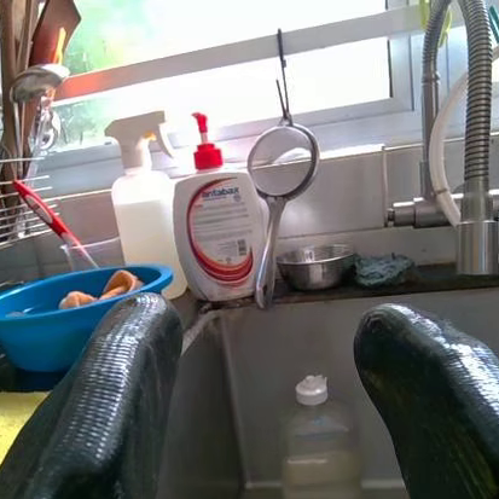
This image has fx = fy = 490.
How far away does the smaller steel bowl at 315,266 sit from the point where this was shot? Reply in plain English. I'd say 483 millimetres.
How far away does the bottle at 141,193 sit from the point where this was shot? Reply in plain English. I'd say 514 millimetres.
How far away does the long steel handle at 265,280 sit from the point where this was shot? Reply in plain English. I'd say 499 millimetres.
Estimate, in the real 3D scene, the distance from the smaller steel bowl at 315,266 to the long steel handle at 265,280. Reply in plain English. Just about 54 millimetres.
